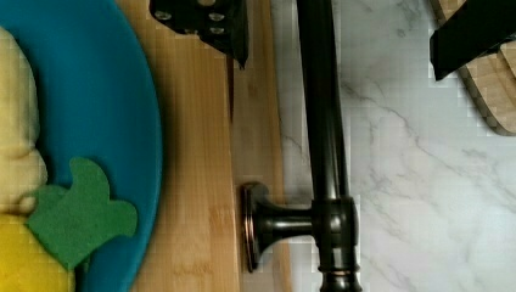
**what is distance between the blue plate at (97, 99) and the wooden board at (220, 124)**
7.3cm or so.

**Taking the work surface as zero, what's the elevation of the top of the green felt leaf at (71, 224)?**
Its top is 16.8cm up.

